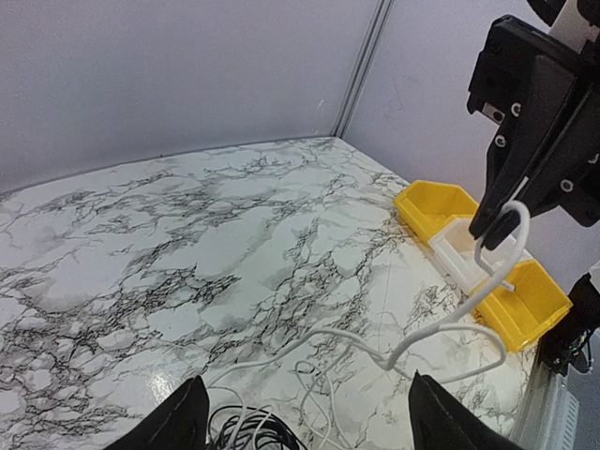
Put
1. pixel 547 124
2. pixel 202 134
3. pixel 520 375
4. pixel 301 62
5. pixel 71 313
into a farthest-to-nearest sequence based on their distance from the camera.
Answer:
pixel 301 62, pixel 202 134, pixel 520 375, pixel 71 313, pixel 547 124

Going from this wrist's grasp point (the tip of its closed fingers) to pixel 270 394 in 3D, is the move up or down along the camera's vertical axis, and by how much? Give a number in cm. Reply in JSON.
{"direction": "down", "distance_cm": 10.1}

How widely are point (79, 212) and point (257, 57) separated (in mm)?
455

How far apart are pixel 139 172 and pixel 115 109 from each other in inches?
4.75

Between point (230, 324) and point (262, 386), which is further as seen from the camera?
point (230, 324)

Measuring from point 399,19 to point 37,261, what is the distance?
0.93 metres

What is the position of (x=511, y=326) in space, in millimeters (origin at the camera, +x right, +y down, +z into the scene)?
(296, 137, 377)

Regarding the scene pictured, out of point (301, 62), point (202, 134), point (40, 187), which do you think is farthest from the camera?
point (301, 62)

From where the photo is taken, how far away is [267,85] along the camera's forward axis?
656 millimetres

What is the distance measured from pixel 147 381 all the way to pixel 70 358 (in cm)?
8.2

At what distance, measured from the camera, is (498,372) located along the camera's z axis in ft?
1.17

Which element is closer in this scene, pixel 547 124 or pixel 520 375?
pixel 547 124

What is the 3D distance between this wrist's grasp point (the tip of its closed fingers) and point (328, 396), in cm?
22.3

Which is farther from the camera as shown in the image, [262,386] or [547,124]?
[262,386]

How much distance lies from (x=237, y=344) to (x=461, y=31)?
80.8 cm

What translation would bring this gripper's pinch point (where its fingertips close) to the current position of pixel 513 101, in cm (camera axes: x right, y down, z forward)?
(10.5, -12.0, 3.6)

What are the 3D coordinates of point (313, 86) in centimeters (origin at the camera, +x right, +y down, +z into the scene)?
(2.0, -37.0, 75.4)

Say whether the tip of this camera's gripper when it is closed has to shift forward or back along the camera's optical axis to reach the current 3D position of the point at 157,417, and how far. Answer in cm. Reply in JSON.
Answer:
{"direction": "back", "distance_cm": 2.7}

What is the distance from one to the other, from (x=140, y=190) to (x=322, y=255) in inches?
11.88

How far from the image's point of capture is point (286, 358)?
30.9 centimetres

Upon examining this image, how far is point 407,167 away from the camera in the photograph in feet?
2.71

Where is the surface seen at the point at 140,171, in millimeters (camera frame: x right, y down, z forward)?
(-287, -104, 491)

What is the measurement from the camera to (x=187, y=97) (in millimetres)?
541

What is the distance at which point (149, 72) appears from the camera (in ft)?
1.49

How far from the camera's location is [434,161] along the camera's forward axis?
2.523 feet

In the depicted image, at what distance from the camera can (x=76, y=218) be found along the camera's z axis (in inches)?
14.32

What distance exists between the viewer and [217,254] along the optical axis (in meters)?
0.40
